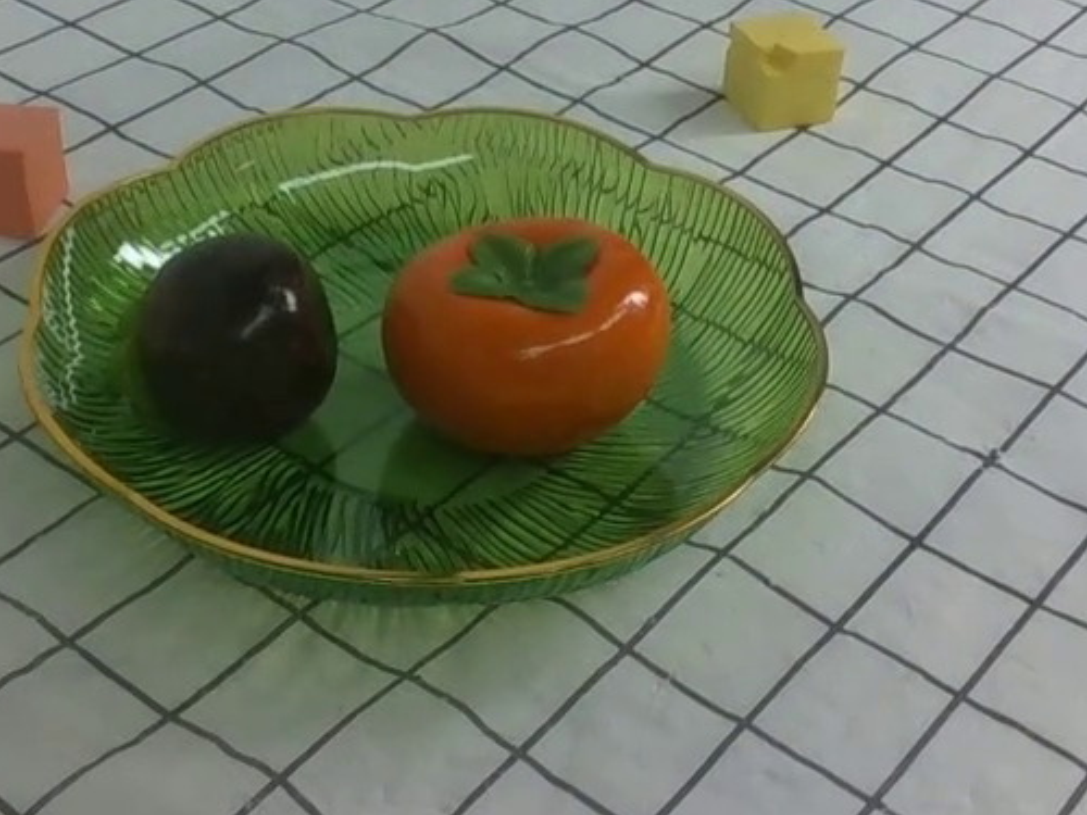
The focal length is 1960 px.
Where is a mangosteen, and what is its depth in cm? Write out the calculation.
Pixel: (235, 329)
Endpoints: (234, 233), (234, 442)
Span in the image = 442 - 233 = 209 px
Physical span: about 6.4 cm
Depth = focal length * physical span / span in the image = 1960 * 6.4 / 209 = 60.0 cm
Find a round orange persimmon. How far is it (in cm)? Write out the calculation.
Pixel: (525, 301)
Endpoints: (383, 336), (670, 336)
Span in the image = 670 - 383 = 287 px
Physical span: about 8.7 cm
Depth = focal length * physical span / span in the image = 1960 * 8.7 / 287 = 59.4 cm
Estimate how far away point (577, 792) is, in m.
0.518
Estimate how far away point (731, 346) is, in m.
0.644
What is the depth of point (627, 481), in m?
0.608
